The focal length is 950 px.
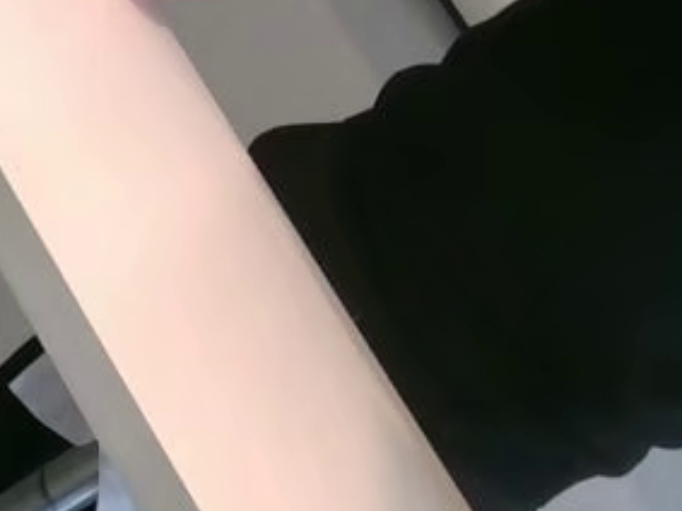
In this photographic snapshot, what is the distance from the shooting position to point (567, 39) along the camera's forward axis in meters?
0.668

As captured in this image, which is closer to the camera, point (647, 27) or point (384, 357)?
point (647, 27)

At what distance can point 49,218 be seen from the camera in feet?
0.864

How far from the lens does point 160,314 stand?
30.2 cm

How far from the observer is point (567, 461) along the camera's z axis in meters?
0.710

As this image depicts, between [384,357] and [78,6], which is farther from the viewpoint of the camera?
[384,357]

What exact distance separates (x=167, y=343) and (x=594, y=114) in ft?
1.409

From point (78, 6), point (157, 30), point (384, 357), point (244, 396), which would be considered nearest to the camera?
point (244, 396)

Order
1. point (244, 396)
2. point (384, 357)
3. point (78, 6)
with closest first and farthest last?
point (244, 396)
point (78, 6)
point (384, 357)

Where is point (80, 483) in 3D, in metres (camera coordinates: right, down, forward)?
(-0.127, 0.111, 0.449)

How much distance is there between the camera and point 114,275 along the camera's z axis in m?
0.285

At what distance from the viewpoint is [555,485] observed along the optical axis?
2.412 feet

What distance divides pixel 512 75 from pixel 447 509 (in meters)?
0.313

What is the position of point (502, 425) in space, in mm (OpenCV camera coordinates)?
(116, 123, 694)

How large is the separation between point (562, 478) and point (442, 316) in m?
0.160

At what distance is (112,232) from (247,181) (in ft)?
0.911

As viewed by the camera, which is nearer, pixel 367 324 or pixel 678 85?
pixel 678 85

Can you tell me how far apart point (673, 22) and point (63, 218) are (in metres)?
0.465

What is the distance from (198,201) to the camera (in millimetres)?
443

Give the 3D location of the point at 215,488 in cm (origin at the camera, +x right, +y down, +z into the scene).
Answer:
(-3.5, 6.5, 26.0)

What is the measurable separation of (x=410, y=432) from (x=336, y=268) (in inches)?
7.39

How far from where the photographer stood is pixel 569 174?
0.645 meters

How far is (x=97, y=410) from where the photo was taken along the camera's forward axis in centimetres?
24.7
